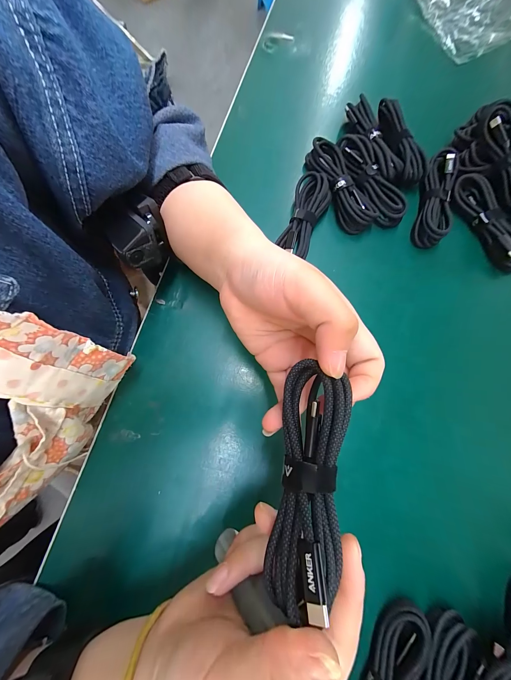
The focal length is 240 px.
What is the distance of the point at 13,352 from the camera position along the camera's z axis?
5.01 inches

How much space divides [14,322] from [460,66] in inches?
23.53

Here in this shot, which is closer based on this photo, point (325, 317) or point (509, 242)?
point (325, 317)

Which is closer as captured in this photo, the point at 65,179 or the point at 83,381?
the point at 65,179

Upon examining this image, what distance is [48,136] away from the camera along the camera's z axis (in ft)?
0.407

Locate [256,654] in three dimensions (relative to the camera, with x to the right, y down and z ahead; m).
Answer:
(0.001, 0.125, 0.096)

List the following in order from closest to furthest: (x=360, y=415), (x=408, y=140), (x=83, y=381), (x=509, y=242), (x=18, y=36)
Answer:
(x=18, y=36) < (x=83, y=381) < (x=360, y=415) < (x=509, y=242) < (x=408, y=140)

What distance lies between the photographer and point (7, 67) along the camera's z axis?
0.328 ft

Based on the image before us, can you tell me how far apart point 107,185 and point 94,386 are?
14.0 cm

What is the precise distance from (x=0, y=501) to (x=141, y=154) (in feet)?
0.813

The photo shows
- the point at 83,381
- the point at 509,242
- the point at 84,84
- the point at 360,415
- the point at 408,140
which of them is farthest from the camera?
the point at 408,140

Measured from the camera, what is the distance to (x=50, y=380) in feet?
0.502

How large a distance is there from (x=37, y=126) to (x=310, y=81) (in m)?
0.355

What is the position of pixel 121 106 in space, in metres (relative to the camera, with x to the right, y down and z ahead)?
(-0.090, -0.157, 0.162)

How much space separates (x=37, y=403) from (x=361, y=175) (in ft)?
1.159

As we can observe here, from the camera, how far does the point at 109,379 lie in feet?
0.626

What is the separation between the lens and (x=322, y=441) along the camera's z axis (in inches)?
4.51

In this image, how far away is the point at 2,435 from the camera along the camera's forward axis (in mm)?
152

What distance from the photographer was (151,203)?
0.183 meters

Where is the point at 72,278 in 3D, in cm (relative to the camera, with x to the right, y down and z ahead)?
(-11.3, -3.8, 14.9)

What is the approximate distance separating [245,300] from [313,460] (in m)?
0.094

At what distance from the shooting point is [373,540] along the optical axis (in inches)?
7.93

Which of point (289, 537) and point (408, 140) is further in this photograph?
point (408, 140)
